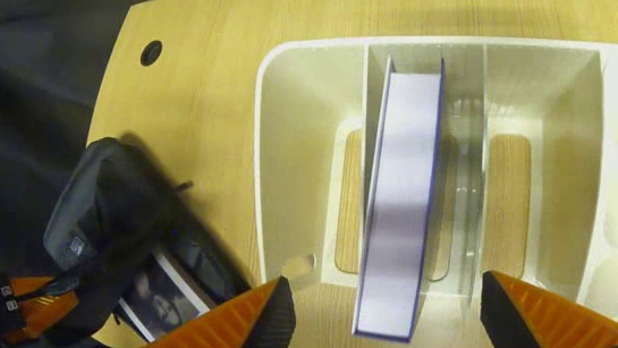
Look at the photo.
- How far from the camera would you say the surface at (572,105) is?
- Around 0.23 m
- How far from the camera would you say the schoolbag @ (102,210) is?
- Around 0.49 m
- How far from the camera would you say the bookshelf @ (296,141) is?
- Around 0.34 m
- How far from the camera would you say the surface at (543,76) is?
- Around 0.23 m
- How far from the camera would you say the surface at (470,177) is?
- Around 0.35 m
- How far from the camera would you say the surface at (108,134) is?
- Around 0.63 m
